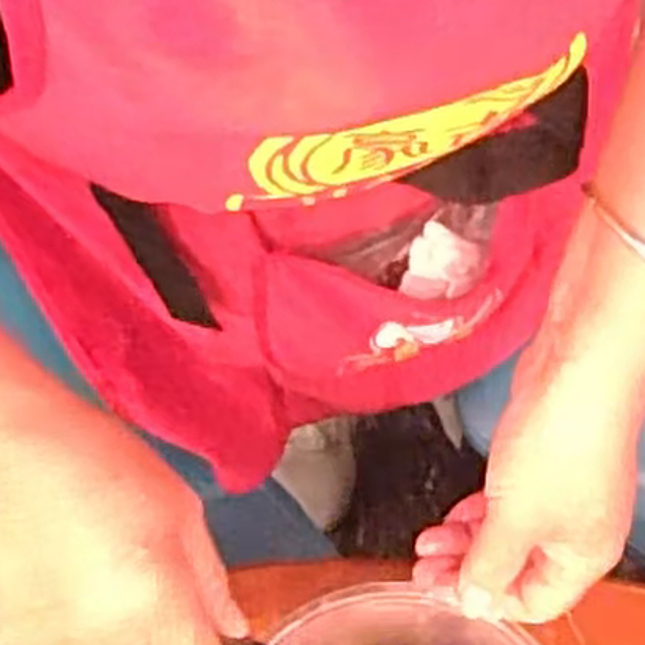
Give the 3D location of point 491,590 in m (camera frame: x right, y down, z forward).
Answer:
(0.072, 0.115, 0.456)

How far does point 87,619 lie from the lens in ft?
1.30

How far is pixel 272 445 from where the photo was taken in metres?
0.83

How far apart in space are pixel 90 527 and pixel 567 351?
0.612 ft

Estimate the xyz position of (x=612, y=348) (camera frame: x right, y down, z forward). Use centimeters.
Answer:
(10.8, 0.9, 40.3)

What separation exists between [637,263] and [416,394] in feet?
1.40

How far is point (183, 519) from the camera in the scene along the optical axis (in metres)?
0.41

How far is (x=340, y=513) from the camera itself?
1.27 m

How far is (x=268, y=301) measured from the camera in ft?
2.03

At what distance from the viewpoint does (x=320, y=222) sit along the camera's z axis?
1.913 feet

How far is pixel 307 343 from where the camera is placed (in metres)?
0.66

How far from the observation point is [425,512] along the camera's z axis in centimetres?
127.8

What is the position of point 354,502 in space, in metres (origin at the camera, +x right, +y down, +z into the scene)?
(0.038, 0.212, 1.279)

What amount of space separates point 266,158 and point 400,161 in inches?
2.20

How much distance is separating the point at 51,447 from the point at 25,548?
38 mm

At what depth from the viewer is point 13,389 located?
0.39 meters
